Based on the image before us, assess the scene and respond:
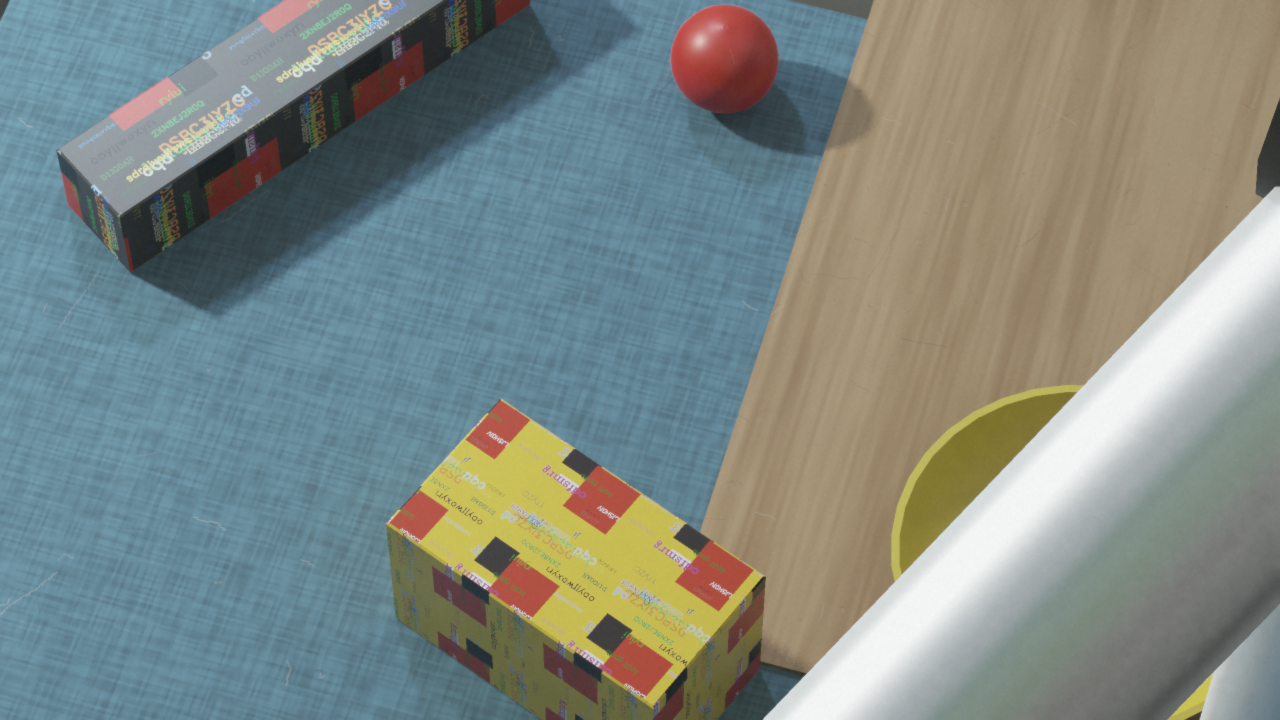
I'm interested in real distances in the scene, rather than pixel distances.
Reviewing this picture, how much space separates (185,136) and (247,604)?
191 mm

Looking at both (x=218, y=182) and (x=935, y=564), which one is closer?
(x=935, y=564)

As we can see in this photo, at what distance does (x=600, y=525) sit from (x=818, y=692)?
52.5 centimetres

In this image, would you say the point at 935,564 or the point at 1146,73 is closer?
the point at 935,564

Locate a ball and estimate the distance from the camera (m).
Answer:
(724, 59), 1.578 m

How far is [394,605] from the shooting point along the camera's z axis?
148.4cm

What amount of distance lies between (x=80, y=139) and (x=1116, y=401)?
29.17 inches

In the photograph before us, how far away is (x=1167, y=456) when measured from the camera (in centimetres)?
88.4

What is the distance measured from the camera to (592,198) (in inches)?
62.64

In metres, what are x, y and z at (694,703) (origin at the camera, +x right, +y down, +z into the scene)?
(0.020, 0.123, 1.434)

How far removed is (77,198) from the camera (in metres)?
1.570

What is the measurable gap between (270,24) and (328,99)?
0.124ft

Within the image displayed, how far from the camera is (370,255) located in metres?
1.577

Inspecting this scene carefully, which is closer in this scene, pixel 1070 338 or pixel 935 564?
pixel 935 564

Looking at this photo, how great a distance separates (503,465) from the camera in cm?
144.3

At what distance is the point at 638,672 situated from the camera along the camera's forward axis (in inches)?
55.12

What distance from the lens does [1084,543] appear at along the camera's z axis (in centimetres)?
88.7

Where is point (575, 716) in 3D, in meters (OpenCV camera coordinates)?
(-0.023, 0.129, 1.447)
